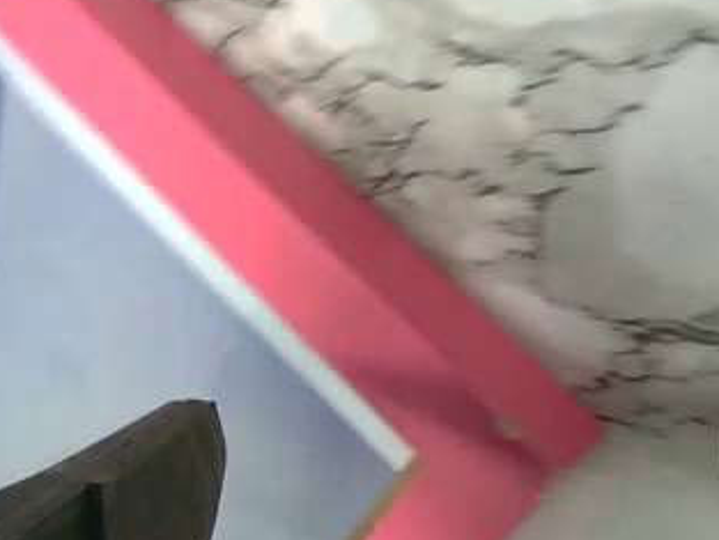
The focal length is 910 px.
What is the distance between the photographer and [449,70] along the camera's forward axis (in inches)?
6.38

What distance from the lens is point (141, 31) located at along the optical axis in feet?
0.633

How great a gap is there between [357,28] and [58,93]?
0.217 ft

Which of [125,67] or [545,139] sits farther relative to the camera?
[125,67]

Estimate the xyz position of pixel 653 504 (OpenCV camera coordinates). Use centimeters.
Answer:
(5.5, 4.4, 16.1)

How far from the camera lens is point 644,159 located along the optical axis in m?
0.144

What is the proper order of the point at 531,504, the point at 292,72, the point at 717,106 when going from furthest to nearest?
the point at 292,72
the point at 531,504
the point at 717,106

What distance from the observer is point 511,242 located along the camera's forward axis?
0.164 metres

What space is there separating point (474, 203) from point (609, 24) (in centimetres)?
4.2

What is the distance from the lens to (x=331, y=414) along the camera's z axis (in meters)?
0.200

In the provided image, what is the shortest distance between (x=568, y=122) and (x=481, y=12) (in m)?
0.024

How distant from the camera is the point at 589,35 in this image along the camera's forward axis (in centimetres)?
14.4

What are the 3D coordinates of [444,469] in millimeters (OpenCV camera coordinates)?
(16, 37, 168)

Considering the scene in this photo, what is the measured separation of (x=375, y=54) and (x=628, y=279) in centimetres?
6.3

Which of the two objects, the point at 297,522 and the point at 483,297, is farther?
the point at 297,522

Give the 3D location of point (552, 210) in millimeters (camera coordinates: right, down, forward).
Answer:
(34, -11, 157)

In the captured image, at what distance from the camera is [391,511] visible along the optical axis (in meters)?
0.177

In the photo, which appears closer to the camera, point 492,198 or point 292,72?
point 492,198

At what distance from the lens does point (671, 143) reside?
0.461 ft

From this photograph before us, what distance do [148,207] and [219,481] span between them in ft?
0.267

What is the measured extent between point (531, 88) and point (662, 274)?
3.9 cm

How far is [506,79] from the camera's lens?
0.511 feet

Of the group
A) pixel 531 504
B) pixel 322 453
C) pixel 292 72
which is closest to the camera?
pixel 531 504
